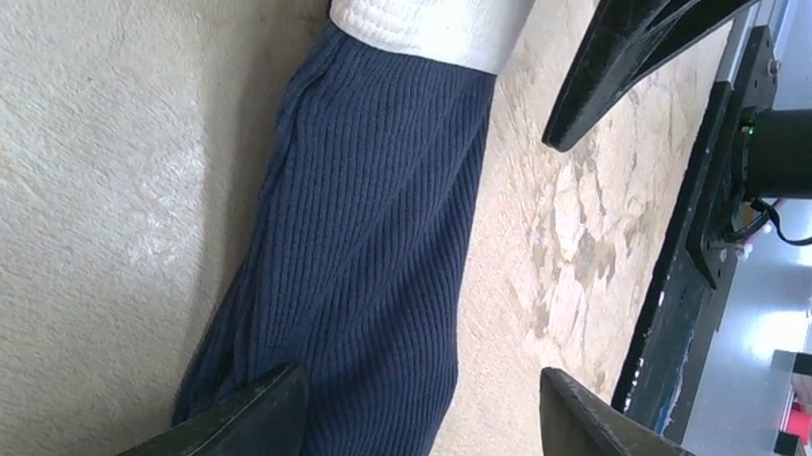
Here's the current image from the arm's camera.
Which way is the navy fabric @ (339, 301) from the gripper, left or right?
left
